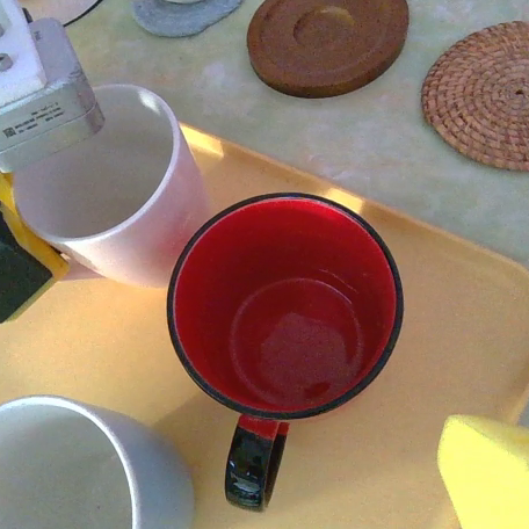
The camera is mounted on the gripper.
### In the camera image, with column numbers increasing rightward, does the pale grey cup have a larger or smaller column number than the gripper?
Smaller.

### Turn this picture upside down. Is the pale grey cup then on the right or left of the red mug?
Right.

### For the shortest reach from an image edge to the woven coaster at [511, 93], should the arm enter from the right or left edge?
Right.

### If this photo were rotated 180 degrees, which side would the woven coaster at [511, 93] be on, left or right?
Left.

